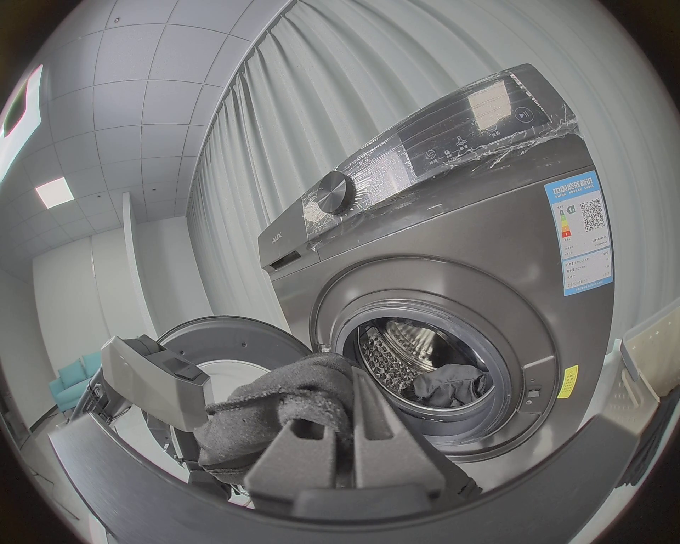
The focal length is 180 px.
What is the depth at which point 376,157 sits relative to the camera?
19.9cm

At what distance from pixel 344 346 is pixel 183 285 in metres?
4.153

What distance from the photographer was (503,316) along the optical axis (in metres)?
0.162

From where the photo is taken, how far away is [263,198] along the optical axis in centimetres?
124.6

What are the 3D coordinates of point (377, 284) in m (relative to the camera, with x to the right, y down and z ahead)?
(0.054, 0.018, 0.266)

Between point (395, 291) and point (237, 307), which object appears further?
point (237, 307)

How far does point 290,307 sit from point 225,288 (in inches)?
97.40

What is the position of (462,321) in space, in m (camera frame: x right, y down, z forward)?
(0.147, 0.059, 0.194)

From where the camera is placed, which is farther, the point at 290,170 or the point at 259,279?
the point at 259,279

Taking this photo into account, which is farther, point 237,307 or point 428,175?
point 237,307

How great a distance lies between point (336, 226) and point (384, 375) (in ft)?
1.651

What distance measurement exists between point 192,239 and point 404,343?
4675 millimetres

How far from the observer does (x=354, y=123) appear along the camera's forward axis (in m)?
0.726

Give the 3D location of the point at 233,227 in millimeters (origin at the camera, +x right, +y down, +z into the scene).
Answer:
(-1122, -462, 1745)

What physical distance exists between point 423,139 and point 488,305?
195mm

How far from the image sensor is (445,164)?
0.148m

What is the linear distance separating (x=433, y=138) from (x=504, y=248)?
0.132m

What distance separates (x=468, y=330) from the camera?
189mm

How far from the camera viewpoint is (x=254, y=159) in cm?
121.7

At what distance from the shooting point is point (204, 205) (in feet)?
7.623

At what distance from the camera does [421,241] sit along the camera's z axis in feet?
0.638

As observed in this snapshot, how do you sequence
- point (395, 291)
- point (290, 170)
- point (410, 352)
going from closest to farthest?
point (395, 291), point (410, 352), point (290, 170)

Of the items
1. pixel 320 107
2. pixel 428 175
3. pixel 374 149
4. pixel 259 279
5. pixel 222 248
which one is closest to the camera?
pixel 428 175
